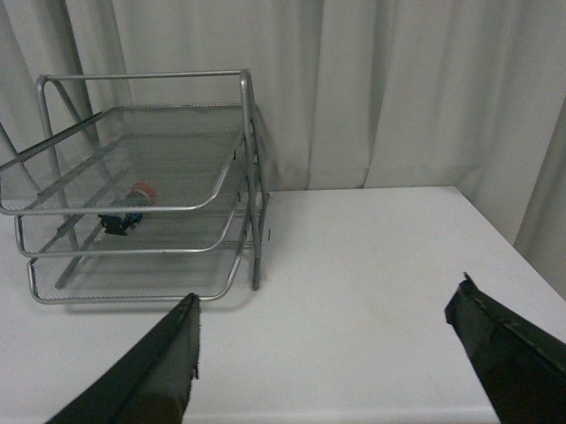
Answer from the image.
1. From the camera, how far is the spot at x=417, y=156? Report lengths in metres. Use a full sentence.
In camera coordinates, the spot at x=417, y=156 has a depth of 0.688 m.
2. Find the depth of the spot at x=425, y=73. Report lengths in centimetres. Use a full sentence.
The spot at x=425, y=73 lies at roughly 60.3 cm from the camera.
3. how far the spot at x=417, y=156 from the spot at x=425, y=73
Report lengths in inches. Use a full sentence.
The distance separating the spot at x=417, y=156 and the spot at x=425, y=73 is roughly 6.1 in.
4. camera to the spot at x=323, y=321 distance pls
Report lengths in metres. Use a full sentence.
The spot at x=323, y=321 sits 0.433 m from the camera.
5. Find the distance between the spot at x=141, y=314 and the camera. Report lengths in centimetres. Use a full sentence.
Seen from the camera, the spot at x=141, y=314 lies at a depth of 45.2 cm.
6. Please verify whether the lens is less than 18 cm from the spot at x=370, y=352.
No.
